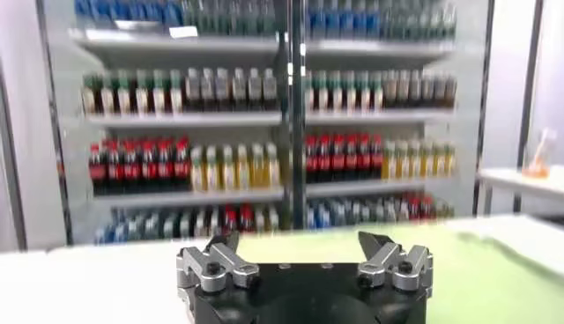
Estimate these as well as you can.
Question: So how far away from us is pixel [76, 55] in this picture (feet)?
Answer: 4.0

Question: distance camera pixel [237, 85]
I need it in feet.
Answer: 3.6

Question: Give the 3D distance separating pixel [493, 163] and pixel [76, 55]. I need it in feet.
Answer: 9.7

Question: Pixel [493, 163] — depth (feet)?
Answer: 7.9

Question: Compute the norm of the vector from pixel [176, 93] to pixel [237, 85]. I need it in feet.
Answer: 0.7

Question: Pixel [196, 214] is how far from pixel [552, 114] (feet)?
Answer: 9.6

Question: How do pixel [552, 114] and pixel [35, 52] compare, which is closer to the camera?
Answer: pixel [35, 52]

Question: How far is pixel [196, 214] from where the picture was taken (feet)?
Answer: 3.5

